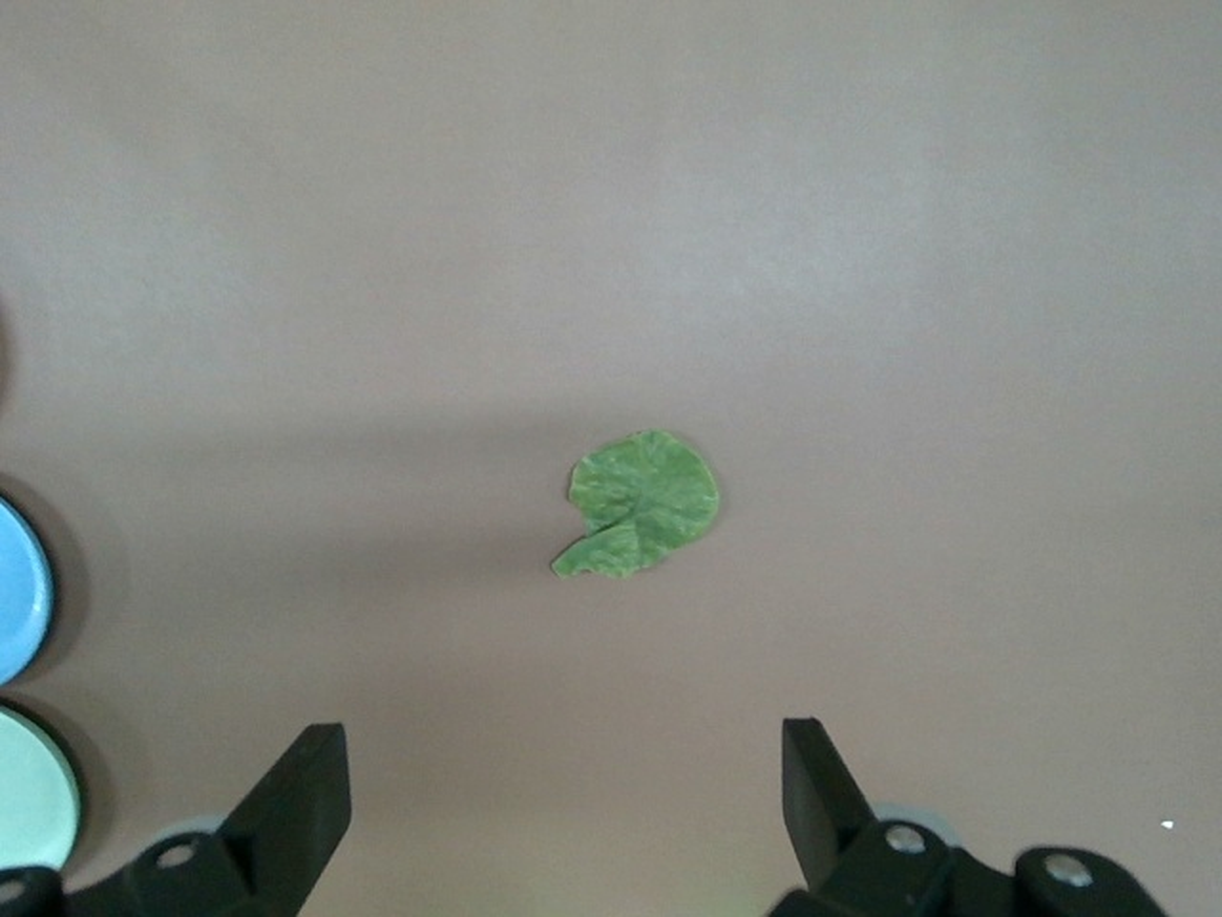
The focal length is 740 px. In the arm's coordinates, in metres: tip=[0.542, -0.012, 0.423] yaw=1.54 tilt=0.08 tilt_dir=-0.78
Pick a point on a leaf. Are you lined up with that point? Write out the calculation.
Leaf: at (646, 497)
Going straight down, the gripper lands at: (625, 444)
Offset right in the image ≈ 0.016 m
Offset up in the image ≈ -0.044 m
Image right, in the arm's axes = (cos(yaw), sin(yaw)) = (cos(1.54), sin(1.54)) = (0.031, 1.000)
Image up, in the arm's axes = (-sin(yaw), cos(yaw)) = (-1.000, 0.031)
Move = offset right × image right + offset up × image up = 0.016 × (0.031, 1.000) + (-0.044) × (-1.000, 0.031) = (0.044, 0.015) m
Goal = tip + move = (0.542, -0.012) + (0.044, 0.015) = (0.586, 0.003) m
Distance to move = √(0.044² + 0.015²) = 0.046 m
Lined up (within 0.02 m)? 0.046 ≥ 0.02, so no
